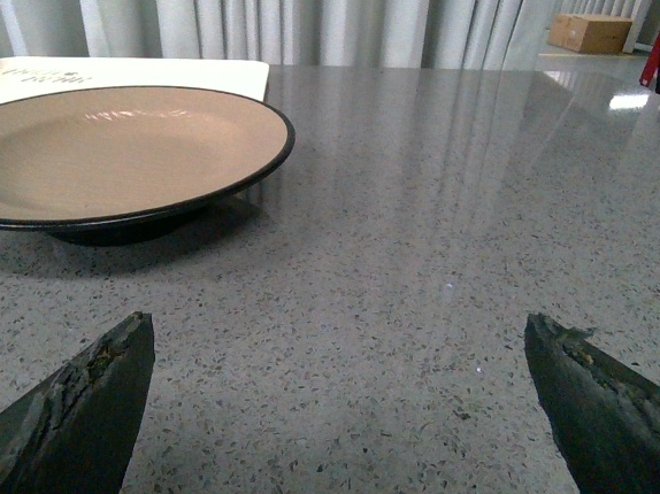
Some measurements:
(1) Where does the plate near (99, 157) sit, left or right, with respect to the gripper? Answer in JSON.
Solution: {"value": "left"}
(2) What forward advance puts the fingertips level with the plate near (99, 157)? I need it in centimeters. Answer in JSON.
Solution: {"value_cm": 21.5}
